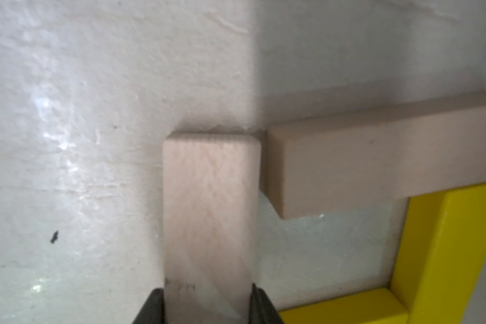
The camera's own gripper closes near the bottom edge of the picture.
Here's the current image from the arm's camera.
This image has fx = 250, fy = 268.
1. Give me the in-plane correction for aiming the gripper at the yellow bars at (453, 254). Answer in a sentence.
The planar move that aligns the end effector with the yellow bars at (453, 254) is 10.3 cm right and 0.9 cm up.
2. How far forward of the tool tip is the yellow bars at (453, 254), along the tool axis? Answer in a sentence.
Along where the gripper points, the separation between its tips and the yellow bars at (453, 254) is 1.8 cm.
